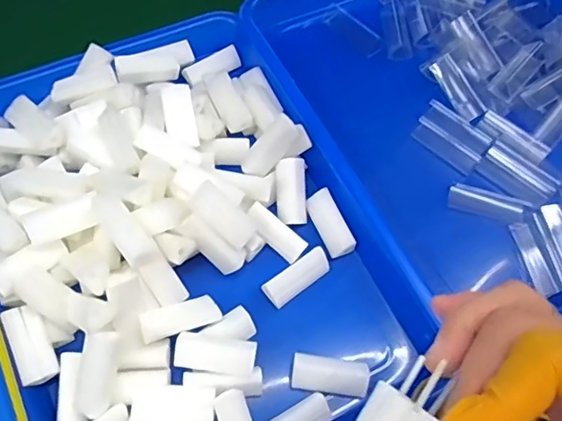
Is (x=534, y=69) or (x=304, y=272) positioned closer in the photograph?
(x=304, y=272)

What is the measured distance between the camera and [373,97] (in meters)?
0.42

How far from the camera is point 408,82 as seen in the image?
1.418 feet

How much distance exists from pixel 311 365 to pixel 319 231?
3.70 inches

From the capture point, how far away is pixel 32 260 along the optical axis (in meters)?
0.32

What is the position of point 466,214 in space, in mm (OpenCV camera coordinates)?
(133, 3, 388)

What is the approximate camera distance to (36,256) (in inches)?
12.67

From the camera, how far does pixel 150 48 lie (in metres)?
0.42

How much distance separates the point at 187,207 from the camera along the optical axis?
1.087 ft

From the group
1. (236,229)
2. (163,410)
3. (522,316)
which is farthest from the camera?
(236,229)

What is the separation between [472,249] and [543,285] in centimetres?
5.3

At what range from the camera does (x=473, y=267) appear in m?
0.37

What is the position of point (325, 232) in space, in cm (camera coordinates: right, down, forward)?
(3.0, 1.5, 37.2)

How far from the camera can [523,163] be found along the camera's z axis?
39.7 centimetres

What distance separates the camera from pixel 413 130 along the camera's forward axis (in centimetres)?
41.2

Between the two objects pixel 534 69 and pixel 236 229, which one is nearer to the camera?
pixel 236 229

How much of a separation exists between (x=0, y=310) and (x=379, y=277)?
0.23 m

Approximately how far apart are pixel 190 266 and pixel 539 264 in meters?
0.24

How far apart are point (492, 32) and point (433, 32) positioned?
0.05 m

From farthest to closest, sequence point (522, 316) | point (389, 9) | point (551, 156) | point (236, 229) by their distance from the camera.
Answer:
1. point (389, 9)
2. point (551, 156)
3. point (236, 229)
4. point (522, 316)

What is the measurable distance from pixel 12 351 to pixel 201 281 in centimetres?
11.4

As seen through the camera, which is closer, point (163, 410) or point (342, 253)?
point (163, 410)

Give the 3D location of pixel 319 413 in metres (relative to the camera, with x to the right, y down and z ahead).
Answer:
(0.022, 0.117, 0.312)
